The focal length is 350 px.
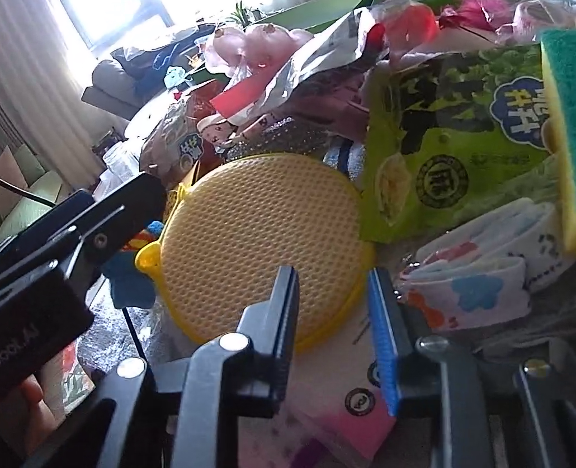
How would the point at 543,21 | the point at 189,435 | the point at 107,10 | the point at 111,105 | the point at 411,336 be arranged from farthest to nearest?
the point at 107,10
the point at 111,105
the point at 543,21
the point at 411,336
the point at 189,435

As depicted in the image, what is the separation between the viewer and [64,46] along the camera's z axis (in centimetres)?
181.7

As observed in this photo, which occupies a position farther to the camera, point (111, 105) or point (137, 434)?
point (111, 105)

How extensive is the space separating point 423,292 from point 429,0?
0.30 m

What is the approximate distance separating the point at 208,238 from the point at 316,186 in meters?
0.06

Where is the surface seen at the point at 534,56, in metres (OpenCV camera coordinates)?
(0.116, -0.082, 0.115)

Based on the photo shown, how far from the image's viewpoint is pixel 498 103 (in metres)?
0.12

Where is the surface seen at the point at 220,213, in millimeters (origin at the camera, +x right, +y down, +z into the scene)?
(-33, -9, 165)

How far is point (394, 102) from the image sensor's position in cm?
15.8

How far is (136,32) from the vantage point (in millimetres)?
2112

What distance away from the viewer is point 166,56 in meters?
1.54

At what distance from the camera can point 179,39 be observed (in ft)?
5.16

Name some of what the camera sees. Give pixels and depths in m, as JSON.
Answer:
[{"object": "green snack packet", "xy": [449, 145], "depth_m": 0.124}, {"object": "cluttered worktop", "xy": [331, 458], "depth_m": 0.128}]

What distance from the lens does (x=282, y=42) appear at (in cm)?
20.9

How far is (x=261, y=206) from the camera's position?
0.16 m

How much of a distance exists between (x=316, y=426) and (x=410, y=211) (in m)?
0.10

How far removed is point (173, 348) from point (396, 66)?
215mm

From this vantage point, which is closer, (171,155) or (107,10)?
(171,155)
